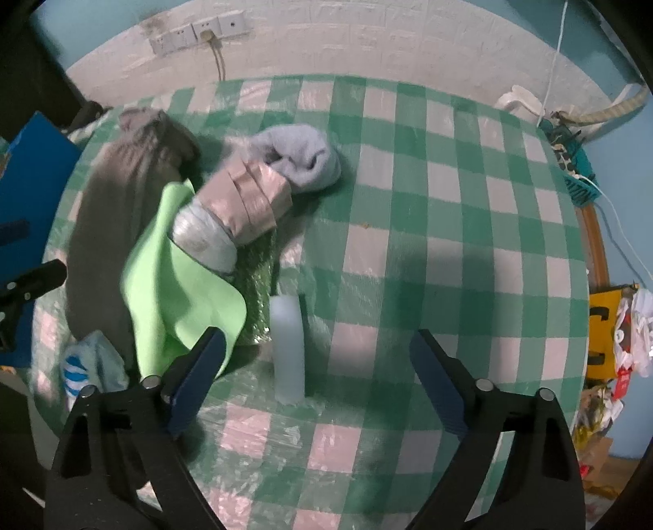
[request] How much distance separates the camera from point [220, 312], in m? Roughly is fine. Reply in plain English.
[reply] Roughly 0.14 meters from the viewpoint.
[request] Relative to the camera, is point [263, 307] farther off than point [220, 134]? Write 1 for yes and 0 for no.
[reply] 0
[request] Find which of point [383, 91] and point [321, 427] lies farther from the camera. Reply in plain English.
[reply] My answer is point [383, 91].
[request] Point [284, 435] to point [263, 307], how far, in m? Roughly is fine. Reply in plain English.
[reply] The distance is about 0.09 meters.
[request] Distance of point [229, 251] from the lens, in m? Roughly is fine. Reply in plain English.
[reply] I'd say 0.14 meters.
